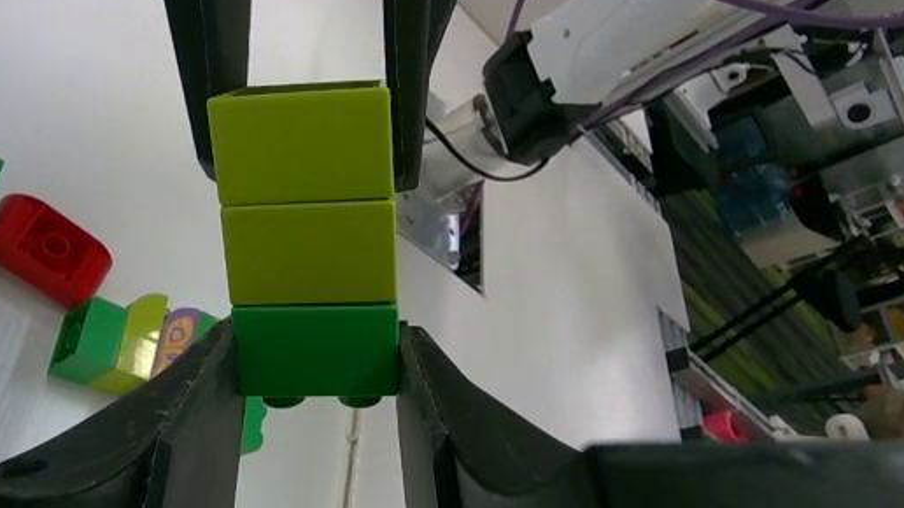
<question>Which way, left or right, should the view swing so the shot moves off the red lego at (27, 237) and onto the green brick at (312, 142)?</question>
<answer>Right</answer>
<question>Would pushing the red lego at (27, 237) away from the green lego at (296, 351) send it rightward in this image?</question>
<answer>No</answer>
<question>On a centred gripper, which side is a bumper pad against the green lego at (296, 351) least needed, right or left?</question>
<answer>Right</answer>
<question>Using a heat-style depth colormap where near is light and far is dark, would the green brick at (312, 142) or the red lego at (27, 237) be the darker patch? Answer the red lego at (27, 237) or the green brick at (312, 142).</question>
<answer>The red lego</answer>
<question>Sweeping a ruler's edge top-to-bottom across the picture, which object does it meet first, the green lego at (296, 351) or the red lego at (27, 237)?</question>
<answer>The red lego</answer>
